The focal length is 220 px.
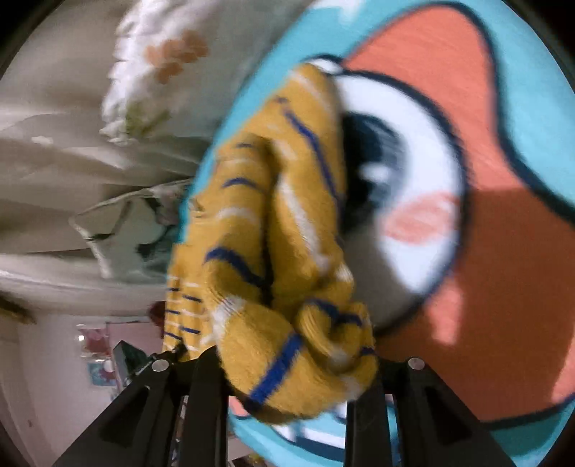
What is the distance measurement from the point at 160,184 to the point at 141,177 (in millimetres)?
51

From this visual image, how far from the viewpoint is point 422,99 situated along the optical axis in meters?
0.083

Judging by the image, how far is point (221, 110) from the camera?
0.933 feet

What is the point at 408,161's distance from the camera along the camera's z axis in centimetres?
9.7

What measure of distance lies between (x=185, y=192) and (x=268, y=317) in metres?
0.486

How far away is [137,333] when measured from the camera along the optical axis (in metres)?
1.437

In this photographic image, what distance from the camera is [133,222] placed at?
409 millimetres

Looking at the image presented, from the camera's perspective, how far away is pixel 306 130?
106mm

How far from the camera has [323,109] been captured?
0.108 m

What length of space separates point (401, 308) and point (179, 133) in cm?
38.9

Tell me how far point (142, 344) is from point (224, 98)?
1878 mm

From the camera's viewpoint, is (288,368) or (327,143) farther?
(327,143)

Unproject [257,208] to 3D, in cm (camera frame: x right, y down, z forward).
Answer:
(-1.2, -1.8, 10.2)

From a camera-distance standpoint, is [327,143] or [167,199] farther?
[167,199]

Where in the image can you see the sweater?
(273, 216)

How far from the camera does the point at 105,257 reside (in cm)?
41.6

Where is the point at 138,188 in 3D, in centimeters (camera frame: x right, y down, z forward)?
(-34.0, -13.8, 42.3)

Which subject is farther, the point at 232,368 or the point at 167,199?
the point at 167,199
